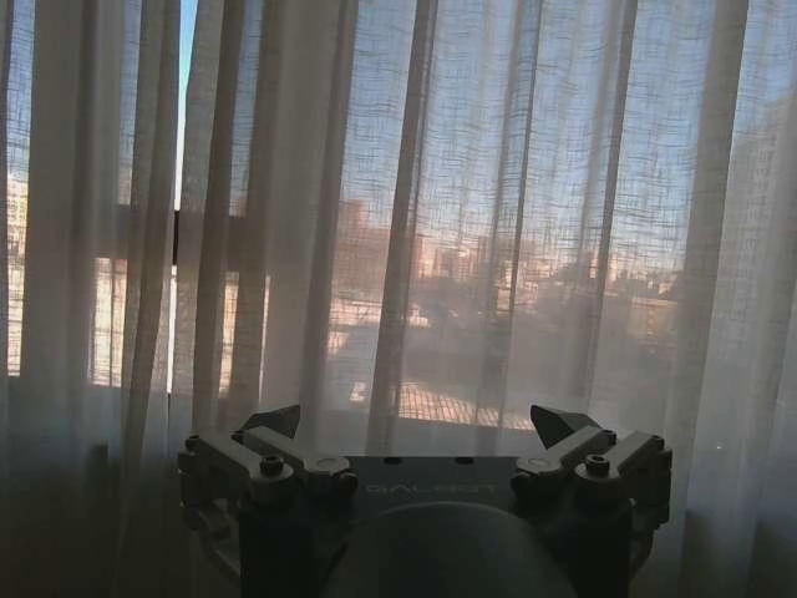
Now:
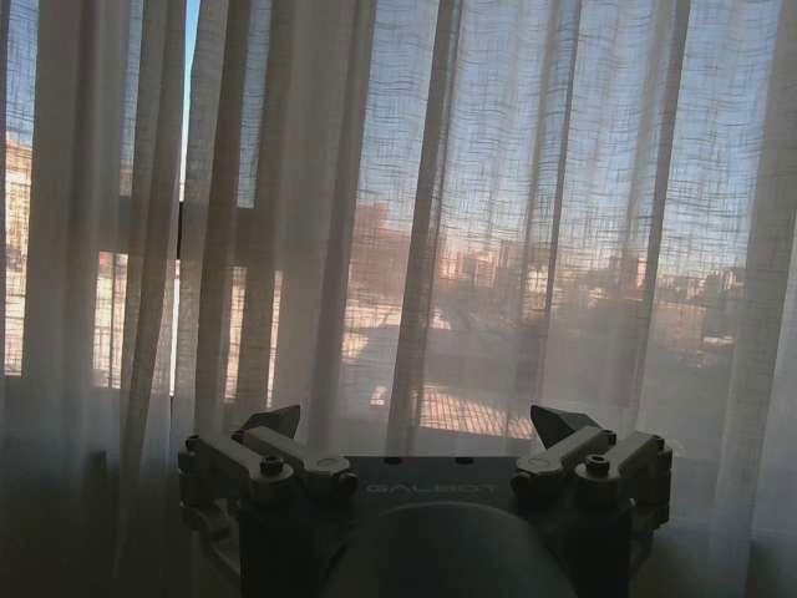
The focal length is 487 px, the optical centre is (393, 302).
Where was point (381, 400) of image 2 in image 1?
[363, 393]
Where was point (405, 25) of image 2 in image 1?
[383, 53]
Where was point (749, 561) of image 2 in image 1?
[686, 528]
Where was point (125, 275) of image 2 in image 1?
[124, 281]
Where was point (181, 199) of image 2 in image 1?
[176, 209]
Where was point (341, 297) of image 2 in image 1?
[327, 300]
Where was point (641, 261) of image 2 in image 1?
[593, 266]
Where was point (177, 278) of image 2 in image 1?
[174, 282]
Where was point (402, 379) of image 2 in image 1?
[382, 373]
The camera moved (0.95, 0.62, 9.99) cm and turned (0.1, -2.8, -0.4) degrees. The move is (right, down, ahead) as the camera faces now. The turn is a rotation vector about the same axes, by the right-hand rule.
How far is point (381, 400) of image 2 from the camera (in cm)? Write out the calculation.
Match in image 1: (363, 393)
Lens distortion: small
Corrected for the turn = (363, 393) rotated by (-0.1, 2.8, 0.4) degrees = (386, 394)
Parallax in y = 394 - 400 = -6 px, too small to triangulate
Depth by eye ≈ 95.0 cm
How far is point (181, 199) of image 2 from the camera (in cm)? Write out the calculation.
Match in image 1: (176, 209)
Lens distortion: small
Corrected for the turn = (176, 209) rotated by (-0.1, 2.8, 0.4) degrees = (205, 210)
Parallax in x = 205 - 181 = 24 px
Pixels from centre = 205 - 393 = -188 px
Depth = (focal length · move right - pixels from centre · move ahead) / parallax = (487 · 0.95 - (-188) · 9.99) / 24 = (462.65 - (-1878.12)) / 24 = 2340.77 / 24 = 97.5 cm
